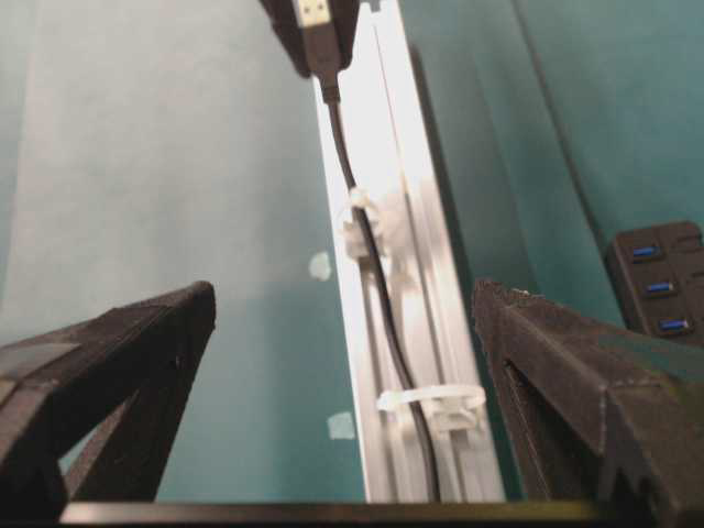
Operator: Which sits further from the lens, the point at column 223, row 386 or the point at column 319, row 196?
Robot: The point at column 319, row 196
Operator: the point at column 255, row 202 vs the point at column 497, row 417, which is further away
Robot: The point at column 255, row 202
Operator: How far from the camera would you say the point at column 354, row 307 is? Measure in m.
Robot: 0.368 meters
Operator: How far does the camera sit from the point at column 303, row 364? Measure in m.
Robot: 0.378 meters
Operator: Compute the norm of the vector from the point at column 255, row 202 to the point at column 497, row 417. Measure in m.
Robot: 0.193 meters
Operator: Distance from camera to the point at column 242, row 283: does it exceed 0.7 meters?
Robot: No
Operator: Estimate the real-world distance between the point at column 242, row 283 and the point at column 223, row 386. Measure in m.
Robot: 0.063 meters
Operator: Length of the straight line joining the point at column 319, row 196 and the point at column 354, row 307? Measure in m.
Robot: 0.095 meters
